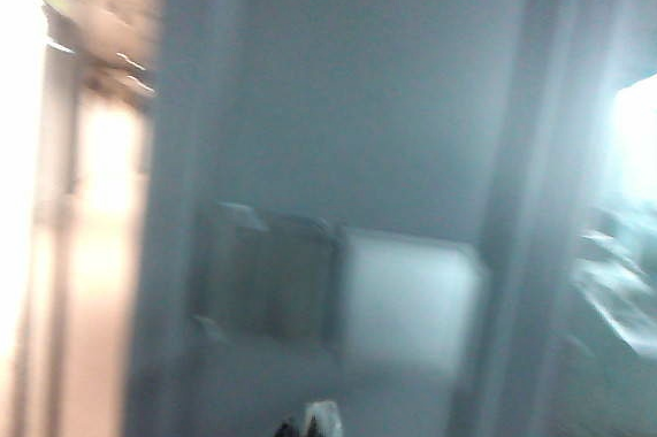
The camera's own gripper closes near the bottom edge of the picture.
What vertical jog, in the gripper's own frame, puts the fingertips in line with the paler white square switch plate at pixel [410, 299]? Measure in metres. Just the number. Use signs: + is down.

0.143

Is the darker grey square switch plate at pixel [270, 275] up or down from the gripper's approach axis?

down

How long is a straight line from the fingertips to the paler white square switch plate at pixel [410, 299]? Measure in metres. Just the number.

0.257

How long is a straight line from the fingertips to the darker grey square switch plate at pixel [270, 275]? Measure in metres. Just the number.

0.283

